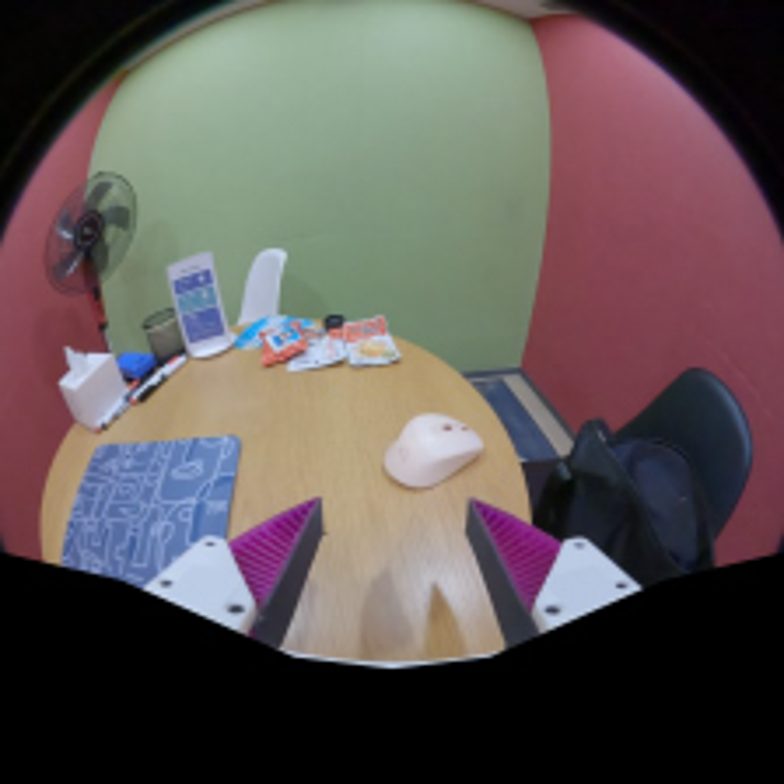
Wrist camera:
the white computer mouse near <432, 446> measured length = 3.4 in
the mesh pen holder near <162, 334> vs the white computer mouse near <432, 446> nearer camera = the white computer mouse
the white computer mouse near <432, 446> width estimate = 2.4 in
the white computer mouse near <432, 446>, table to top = 1.8 in
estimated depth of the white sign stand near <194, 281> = 17.7 in
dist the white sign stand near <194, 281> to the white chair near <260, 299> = 20.6 in
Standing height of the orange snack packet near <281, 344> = 1.3 in
